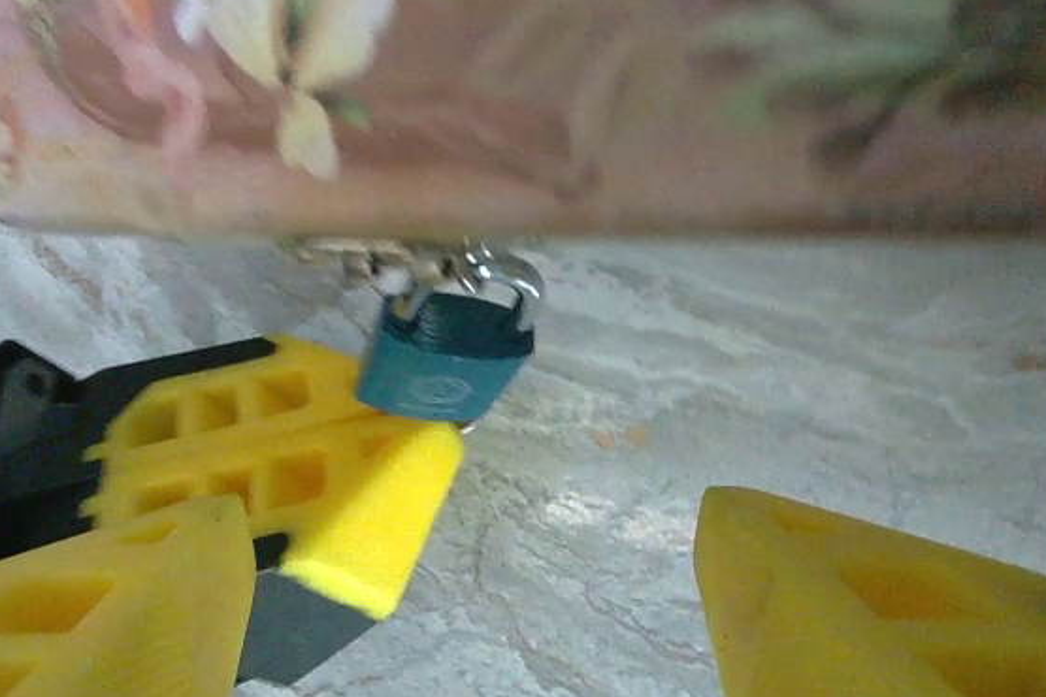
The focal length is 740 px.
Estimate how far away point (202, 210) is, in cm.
8.5
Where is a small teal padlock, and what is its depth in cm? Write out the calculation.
Location: (445, 355)
Endpoints: (381, 312), (526, 359)
Span in the image = √((526 - 381)² + (359 - 312)²) = 152 px
True span ≈ 2.6 cm
Distance = focal length · true span / span in the image = 740 · 2.6 / 152 = 12.7 cm
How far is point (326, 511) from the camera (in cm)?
12.5
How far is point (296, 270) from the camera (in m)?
0.200
